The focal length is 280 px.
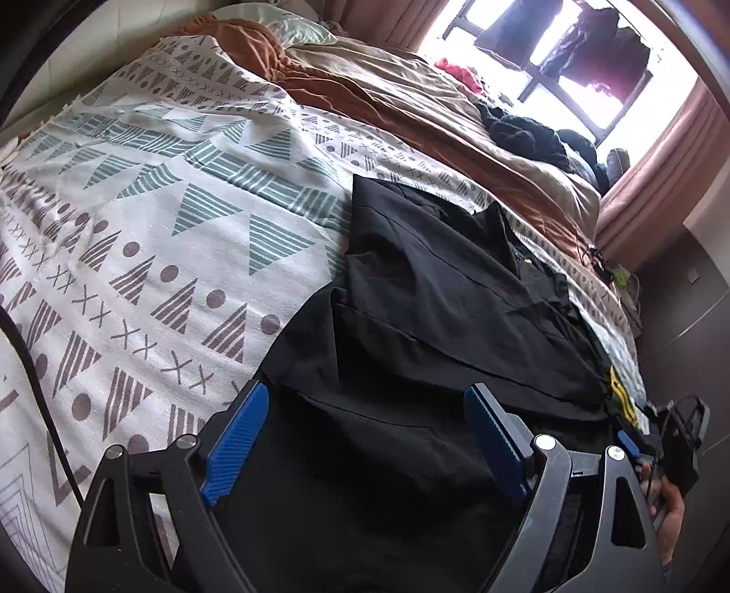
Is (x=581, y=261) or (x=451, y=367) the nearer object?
(x=451, y=367)

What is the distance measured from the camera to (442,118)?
56.1 centimetres

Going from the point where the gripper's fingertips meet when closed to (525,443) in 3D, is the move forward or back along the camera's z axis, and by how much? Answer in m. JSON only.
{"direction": "back", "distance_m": 0.058}

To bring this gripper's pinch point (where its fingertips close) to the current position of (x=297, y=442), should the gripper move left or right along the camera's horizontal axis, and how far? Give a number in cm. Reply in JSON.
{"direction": "left", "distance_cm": 3.5}

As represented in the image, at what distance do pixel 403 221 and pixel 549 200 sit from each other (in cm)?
63.5

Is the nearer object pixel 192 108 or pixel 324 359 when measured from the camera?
pixel 324 359

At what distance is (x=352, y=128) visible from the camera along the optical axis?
17.42 inches

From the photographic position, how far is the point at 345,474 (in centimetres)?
13.5

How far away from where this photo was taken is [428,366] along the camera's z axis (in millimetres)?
200

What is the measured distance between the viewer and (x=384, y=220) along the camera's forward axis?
0.267 m

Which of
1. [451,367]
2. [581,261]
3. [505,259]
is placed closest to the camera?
[451,367]

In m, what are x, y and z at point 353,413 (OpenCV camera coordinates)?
(-0.005, 0.061, 0.158)

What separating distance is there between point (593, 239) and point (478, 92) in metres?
0.863

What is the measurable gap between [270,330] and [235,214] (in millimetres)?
124

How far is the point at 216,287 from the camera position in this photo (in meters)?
0.184

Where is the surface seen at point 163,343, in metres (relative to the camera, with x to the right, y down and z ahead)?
(-0.126, 0.022, 0.143)

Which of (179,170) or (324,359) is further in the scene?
(179,170)

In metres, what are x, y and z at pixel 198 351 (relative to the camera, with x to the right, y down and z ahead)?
(-0.102, 0.027, 0.152)

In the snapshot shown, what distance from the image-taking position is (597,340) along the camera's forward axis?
401 millimetres

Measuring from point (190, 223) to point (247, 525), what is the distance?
0.226 metres

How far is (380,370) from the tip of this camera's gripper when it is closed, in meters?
0.056

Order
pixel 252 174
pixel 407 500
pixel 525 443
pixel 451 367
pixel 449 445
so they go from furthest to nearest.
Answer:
1. pixel 252 174
2. pixel 451 367
3. pixel 449 445
4. pixel 407 500
5. pixel 525 443

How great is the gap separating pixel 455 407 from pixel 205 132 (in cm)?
42.9

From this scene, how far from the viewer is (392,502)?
0.134 metres

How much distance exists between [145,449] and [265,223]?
0.208 m

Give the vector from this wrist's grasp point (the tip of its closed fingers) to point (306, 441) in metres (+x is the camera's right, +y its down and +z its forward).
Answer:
(-0.030, 0.037, 0.008)

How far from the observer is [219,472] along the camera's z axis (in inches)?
2.59
